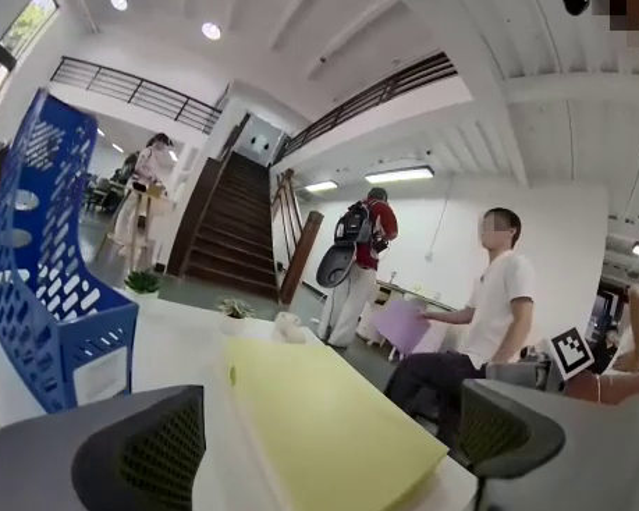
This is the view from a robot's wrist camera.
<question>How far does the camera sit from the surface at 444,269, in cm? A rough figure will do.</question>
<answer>Approximately 233 cm</answer>
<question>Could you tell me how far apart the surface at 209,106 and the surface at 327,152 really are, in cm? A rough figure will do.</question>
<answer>Approximately 453 cm</answer>
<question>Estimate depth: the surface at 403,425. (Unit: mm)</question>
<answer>Approximately 243 mm</answer>
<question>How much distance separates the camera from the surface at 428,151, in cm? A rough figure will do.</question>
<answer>Approximately 247 cm</answer>
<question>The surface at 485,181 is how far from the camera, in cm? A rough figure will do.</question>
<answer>Approximately 221 cm</answer>
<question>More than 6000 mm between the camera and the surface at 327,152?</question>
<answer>No</answer>
